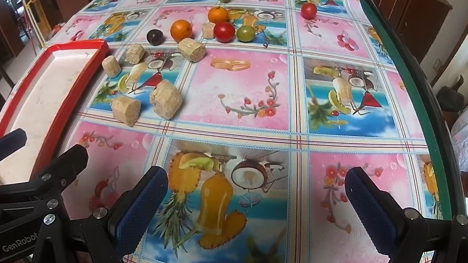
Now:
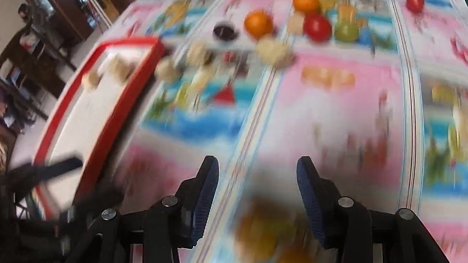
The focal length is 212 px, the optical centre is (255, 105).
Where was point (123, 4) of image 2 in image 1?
[56, 19]
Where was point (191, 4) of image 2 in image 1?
[127, 17]
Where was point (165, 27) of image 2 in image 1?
[106, 34]
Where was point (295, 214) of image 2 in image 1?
[211, 151]
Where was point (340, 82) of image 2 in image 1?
[239, 66]
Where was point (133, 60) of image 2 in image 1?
[80, 60]
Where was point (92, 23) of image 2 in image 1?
[24, 38]
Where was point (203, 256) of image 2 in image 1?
hidden
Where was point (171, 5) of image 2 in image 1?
[109, 17]
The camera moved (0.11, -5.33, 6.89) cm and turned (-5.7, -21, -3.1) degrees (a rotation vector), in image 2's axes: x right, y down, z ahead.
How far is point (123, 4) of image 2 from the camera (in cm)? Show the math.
Same point in image 1: (56, 19)
Lens distortion: too large to triangulate
Depth: about 166.9 cm
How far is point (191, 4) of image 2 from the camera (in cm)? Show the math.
Same point in image 1: (127, 17)
Lens distortion: too large to triangulate
Depth: about 35.0 cm
